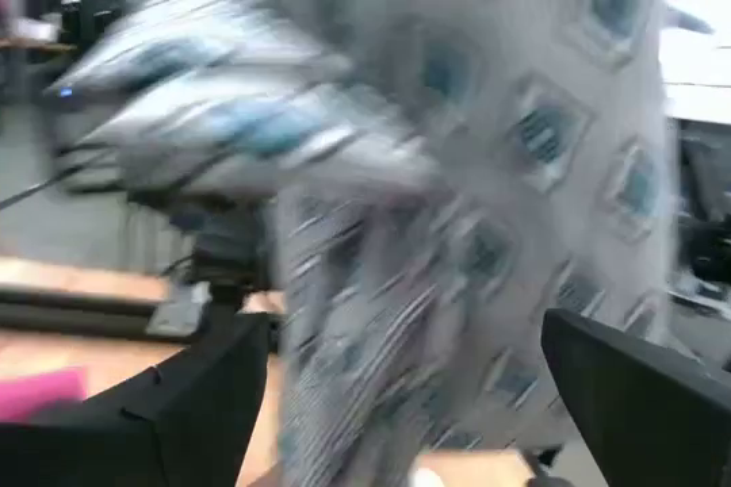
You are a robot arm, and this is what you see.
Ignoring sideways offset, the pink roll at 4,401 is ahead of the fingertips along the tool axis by 21.2 centimeters.
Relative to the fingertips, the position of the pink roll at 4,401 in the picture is lower.
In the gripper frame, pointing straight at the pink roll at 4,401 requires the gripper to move down.
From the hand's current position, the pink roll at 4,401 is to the left.
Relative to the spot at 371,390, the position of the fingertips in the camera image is higher.
